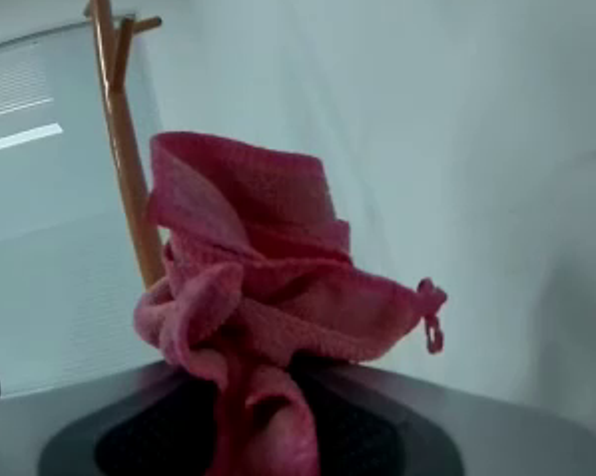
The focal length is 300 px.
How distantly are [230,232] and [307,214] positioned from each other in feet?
0.092

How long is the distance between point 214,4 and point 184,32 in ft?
1.002

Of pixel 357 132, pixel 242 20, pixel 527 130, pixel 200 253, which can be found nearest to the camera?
pixel 200 253

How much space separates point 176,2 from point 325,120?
3.782 ft

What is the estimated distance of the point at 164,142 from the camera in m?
0.094

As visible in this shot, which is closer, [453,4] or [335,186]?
[453,4]

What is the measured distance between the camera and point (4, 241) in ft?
2.552

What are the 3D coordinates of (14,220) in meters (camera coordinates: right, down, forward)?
(-1.000, -0.044, 0.799)

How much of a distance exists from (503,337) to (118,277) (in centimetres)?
107.0

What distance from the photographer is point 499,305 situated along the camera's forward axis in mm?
330

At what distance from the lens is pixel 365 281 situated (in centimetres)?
10.6

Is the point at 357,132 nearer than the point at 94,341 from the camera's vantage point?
Yes

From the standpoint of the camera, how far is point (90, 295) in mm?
903

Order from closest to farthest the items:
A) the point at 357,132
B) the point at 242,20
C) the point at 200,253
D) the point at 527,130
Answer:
1. the point at 200,253
2. the point at 527,130
3. the point at 357,132
4. the point at 242,20

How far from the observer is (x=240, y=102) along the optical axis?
0.882 m

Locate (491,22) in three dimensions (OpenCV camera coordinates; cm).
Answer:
(19.8, -20.5, 23.4)

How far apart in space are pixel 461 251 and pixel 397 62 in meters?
0.252

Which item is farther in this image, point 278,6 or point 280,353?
point 278,6

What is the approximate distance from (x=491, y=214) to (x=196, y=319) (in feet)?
1.104

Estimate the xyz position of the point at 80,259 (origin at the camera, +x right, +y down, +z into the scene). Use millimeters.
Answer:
(-753, 91, 894)

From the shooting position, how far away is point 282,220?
0.106 meters

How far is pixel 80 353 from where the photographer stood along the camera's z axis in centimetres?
87.7

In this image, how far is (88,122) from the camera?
918 mm
